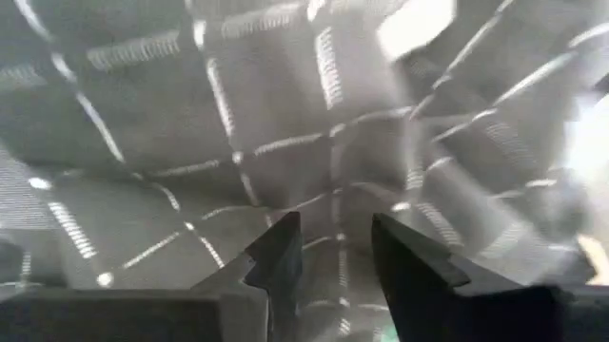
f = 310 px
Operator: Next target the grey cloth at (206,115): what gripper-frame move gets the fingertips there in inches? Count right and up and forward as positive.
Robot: [-1.7, 1.5, 0.1]
